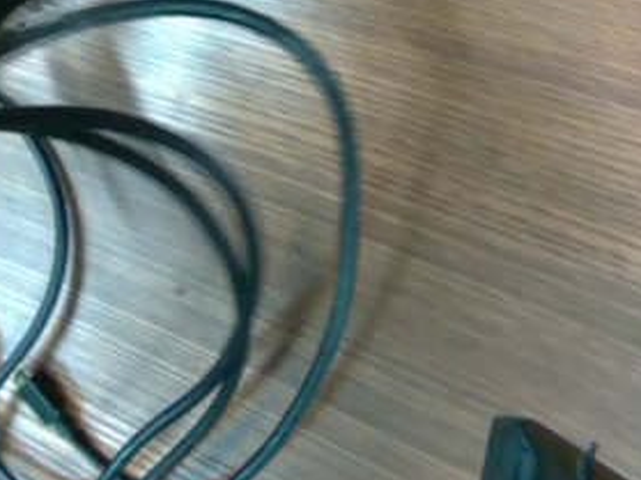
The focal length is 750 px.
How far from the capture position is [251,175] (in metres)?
0.28

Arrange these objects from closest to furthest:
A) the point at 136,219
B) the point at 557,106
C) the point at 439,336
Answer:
the point at 557,106 → the point at 439,336 → the point at 136,219

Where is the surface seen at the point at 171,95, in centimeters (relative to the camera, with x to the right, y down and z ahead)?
(-5.8, -5.6, 28.1)

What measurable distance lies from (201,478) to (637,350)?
6.57 inches

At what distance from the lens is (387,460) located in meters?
0.28

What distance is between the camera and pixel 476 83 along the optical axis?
0.822ft

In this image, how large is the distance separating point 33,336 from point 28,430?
4.5 cm

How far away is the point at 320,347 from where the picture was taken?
0.917ft

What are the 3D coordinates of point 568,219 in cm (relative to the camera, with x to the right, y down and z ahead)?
(7.8, -0.7, 25.0)

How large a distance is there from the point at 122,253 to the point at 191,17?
0.323 ft

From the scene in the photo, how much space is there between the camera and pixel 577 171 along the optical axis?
0.25m

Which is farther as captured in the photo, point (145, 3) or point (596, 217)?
point (145, 3)

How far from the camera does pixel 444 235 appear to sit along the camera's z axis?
0.26 meters

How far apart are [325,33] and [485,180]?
0.245 feet

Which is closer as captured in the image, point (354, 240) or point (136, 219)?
point (354, 240)

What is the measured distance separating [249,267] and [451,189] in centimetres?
8.0

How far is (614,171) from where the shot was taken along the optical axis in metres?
0.24

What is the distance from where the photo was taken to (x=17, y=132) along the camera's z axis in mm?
302

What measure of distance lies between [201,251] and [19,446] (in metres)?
0.13

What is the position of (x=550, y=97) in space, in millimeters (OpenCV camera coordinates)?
(72, -46, 245)

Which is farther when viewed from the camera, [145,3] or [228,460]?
[228,460]

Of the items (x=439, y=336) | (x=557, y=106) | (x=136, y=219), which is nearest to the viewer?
(x=557, y=106)

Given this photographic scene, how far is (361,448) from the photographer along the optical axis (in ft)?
0.92
